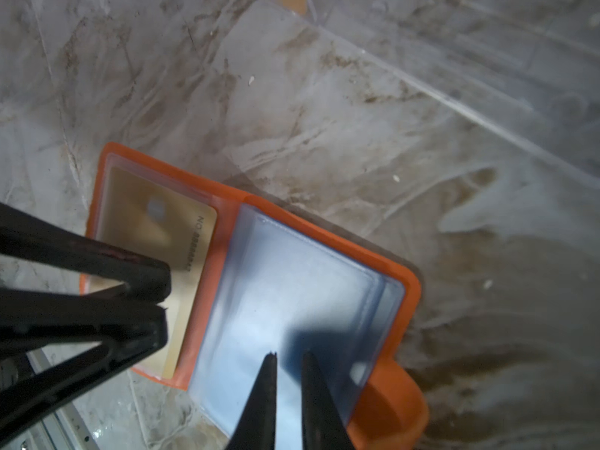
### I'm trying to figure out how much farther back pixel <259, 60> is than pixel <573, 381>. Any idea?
~4.0 cm

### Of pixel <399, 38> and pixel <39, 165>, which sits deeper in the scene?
pixel <39, 165>

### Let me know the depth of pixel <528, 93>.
~7.2 cm

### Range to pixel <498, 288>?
~7.7 cm

